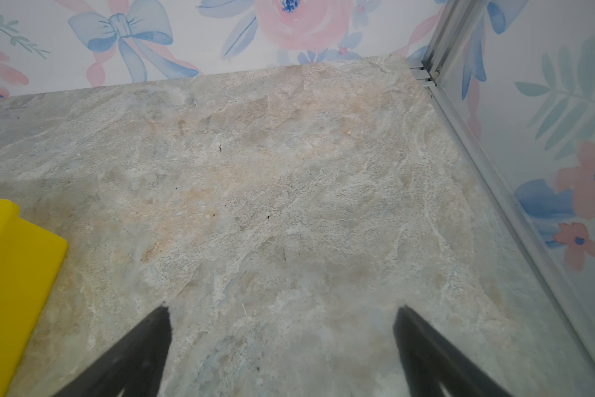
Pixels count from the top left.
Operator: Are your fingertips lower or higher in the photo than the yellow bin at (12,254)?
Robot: lower
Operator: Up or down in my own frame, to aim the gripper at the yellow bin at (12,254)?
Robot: down
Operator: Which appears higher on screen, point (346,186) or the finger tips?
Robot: point (346,186)
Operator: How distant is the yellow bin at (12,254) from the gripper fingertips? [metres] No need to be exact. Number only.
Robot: 0.25
